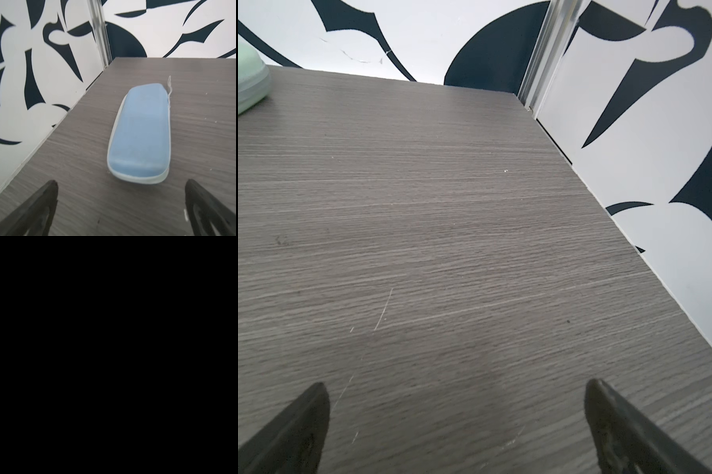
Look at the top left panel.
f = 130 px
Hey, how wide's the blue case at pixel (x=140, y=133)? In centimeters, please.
Around 8 cm, I'd say.

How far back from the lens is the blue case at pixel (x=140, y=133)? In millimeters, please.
The camera is 174 mm from the blue case at pixel (x=140, y=133).

